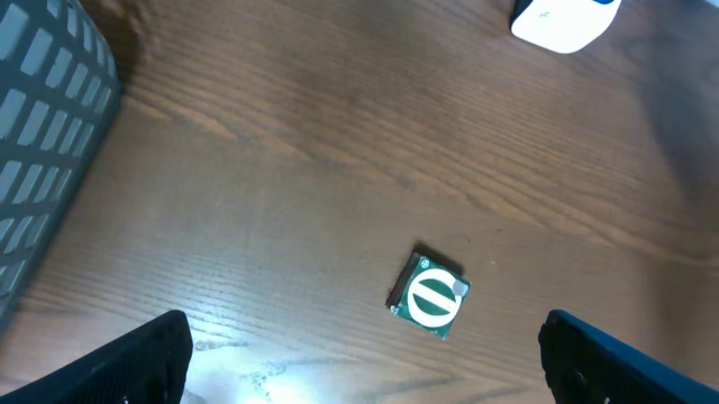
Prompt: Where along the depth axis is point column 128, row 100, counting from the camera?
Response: 32.3 centimeters

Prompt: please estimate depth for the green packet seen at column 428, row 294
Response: 35.4 centimeters

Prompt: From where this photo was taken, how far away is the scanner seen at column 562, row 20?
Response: 37.5 centimeters

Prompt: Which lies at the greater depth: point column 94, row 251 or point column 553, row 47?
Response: Point column 553, row 47

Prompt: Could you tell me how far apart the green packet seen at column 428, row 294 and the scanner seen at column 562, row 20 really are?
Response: 31.3 centimeters

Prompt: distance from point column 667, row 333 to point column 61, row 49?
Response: 65.1 centimeters

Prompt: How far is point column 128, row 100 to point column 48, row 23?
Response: 13.9 centimeters

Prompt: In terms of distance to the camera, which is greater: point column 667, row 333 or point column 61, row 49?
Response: Point column 667, row 333

